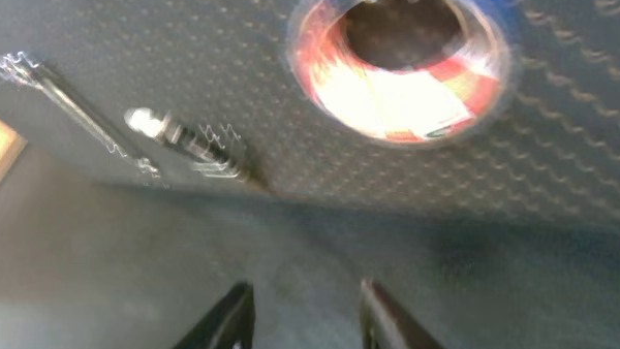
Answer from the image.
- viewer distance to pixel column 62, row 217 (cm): 61.9
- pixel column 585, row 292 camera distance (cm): 24.3
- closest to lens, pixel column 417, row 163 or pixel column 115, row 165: pixel column 417, row 163
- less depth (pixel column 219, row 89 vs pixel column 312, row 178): pixel column 219, row 89
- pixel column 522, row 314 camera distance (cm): 25.3
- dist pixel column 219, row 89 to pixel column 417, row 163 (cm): 17.1
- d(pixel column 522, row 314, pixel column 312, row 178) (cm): 20.9
